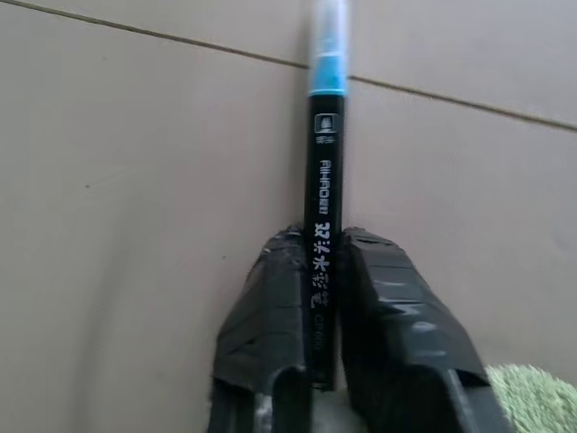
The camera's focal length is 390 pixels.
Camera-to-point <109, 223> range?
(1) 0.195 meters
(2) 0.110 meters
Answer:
2
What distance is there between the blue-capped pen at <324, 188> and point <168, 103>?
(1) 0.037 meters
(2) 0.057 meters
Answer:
2
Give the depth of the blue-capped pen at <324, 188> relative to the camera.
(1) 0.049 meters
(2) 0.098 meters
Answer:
2
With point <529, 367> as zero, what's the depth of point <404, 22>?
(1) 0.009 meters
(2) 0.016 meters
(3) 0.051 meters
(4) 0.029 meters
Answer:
4
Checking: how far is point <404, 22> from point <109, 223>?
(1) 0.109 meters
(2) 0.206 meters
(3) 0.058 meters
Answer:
1
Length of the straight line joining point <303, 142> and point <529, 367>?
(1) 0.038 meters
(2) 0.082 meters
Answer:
2
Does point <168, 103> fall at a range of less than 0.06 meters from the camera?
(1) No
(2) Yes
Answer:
1
